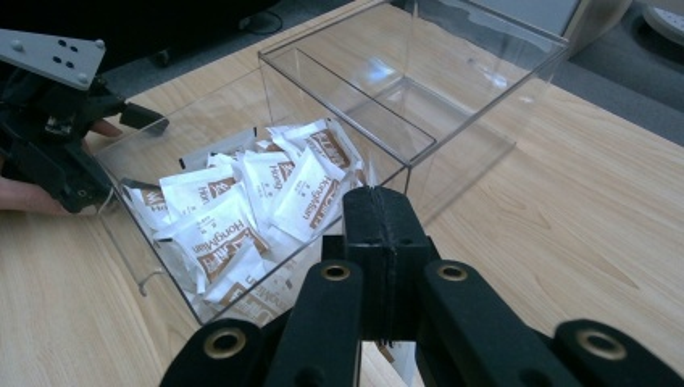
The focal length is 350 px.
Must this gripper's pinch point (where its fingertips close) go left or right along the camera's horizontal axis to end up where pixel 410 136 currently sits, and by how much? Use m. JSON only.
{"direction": "right", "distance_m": 0.034}

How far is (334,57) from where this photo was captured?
322mm

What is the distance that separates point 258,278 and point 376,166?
101mm

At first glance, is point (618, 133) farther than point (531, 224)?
Yes

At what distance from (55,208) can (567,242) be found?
16.35 inches

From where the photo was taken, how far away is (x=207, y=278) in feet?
0.664

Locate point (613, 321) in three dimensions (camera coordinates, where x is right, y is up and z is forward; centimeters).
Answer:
(19.7, -9.3, 25.1)

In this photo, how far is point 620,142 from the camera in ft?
1.170

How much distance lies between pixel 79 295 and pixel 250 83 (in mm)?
209

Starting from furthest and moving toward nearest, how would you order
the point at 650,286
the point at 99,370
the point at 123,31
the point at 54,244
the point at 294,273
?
the point at 123,31, the point at 54,244, the point at 650,286, the point at 99,370, the point at 294,273

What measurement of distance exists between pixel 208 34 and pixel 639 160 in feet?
4.966

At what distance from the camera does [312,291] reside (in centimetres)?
6.8

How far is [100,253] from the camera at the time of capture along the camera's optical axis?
0.286 metres

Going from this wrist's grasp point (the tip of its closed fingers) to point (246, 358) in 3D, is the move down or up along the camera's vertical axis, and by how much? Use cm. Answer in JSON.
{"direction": "down", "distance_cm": 1.9}

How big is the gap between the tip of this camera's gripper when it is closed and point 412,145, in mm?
114

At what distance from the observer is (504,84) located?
0.331 m

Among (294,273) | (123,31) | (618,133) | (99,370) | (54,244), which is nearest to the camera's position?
(294,273)

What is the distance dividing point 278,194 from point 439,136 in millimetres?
199

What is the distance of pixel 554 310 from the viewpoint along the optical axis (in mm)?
257

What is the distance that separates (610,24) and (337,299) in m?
2.013

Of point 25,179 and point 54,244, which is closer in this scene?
point 25,179

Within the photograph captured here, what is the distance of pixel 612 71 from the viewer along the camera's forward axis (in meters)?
1.387

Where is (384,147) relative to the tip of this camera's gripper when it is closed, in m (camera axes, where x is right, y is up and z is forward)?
(0.017, 0.033, 0.093)

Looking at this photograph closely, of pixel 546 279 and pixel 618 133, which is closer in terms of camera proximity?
pixel 546 279

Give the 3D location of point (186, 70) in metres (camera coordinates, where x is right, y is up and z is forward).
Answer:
(-0.599, 0.475, 1.348)

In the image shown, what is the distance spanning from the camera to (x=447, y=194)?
31.1 centimetres

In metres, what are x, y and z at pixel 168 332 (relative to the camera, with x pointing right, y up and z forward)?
(-0.123, -0.100, 0.249)
